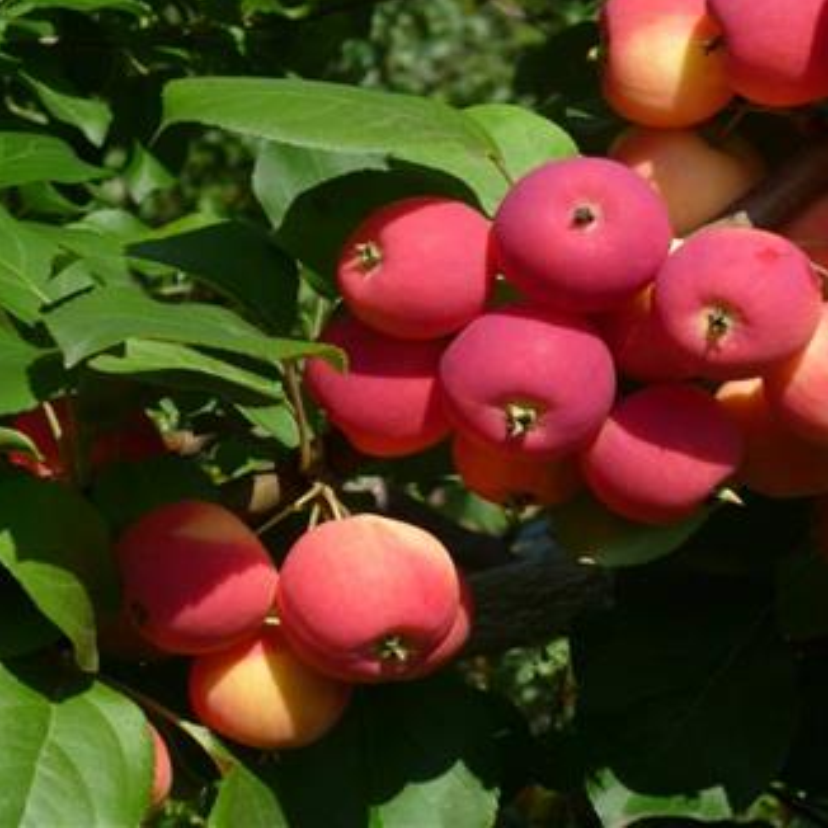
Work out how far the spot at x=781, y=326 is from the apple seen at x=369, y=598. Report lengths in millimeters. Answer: 101 millimeters.
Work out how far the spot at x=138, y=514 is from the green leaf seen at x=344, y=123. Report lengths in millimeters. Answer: 99 millimeters.
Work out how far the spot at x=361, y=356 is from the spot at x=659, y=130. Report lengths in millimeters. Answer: 91 millimeters.
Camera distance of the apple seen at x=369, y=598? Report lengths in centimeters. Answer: 75.1 centimeters.
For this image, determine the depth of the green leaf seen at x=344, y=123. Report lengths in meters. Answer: 0.761 meters.
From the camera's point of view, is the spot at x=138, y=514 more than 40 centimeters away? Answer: Yes.
